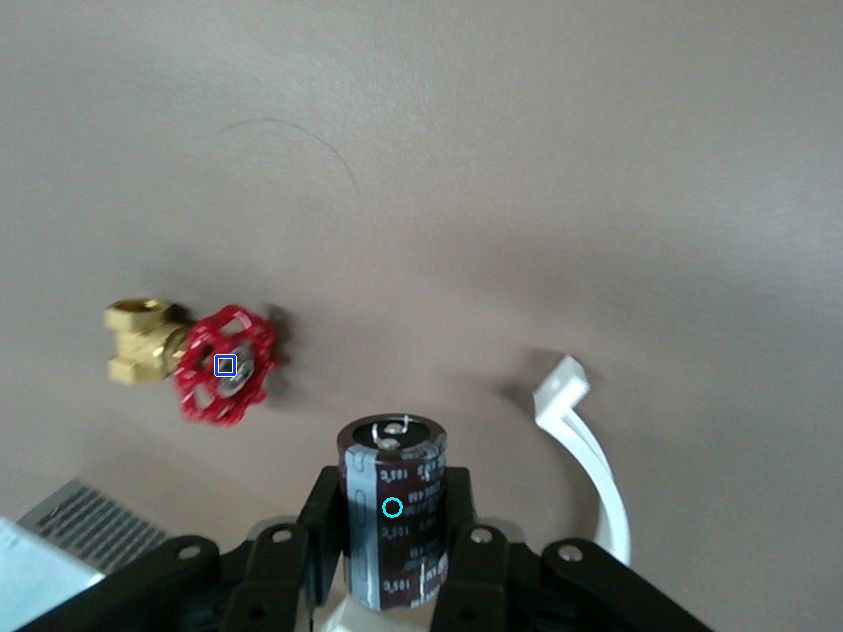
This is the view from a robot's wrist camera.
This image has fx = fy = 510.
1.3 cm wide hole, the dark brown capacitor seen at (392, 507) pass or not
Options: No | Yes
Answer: No
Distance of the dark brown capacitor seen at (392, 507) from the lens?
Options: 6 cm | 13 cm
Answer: 13 cm
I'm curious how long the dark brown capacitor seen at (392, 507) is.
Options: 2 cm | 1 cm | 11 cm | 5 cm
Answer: 5 cm
